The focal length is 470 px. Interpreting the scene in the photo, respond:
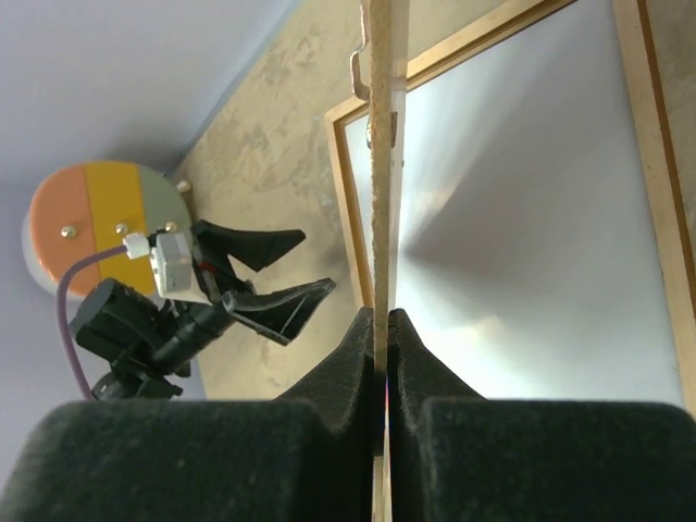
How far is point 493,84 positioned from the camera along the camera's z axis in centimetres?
39.6

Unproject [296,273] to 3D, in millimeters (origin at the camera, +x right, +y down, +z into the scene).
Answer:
(-70, 17, 659)

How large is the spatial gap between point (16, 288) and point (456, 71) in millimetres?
840

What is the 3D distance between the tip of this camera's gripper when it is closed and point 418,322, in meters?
0.351

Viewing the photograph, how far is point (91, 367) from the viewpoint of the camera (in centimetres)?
86.7

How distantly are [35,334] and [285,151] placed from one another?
580 millimetres

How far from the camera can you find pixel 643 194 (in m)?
0.314

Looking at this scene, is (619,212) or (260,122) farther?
(260,122)

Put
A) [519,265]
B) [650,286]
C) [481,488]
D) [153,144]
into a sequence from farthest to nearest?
[153,144] → [519,265] → [650,286] → [481,488]

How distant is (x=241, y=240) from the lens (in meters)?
0.544

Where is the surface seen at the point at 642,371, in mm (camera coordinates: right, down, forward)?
(213, 80, 323)

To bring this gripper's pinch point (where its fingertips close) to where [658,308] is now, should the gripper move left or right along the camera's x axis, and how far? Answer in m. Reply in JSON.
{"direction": "right", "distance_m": 0.207}

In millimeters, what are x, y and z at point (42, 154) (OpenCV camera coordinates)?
(-515, -179, 841)

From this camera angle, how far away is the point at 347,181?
0.537 meters

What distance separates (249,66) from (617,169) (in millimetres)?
545

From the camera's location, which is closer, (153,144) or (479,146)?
(479,146)

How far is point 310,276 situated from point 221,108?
34.0 cm

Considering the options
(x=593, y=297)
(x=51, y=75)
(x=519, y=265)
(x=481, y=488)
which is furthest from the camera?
(x=51, y=75)

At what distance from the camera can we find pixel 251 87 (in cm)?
70.1

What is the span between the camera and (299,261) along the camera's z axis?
2.132 feet

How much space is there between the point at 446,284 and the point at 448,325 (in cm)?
4.1

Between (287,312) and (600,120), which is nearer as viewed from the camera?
(600,120)

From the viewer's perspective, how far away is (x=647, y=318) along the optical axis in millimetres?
317

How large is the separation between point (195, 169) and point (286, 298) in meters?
0.494

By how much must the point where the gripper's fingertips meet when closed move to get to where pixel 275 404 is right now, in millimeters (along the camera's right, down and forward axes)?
(-16, -8, -115)

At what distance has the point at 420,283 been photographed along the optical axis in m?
0.484

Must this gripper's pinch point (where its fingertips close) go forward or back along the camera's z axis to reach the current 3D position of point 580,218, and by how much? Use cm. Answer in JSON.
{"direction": "forward", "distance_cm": 20.0}
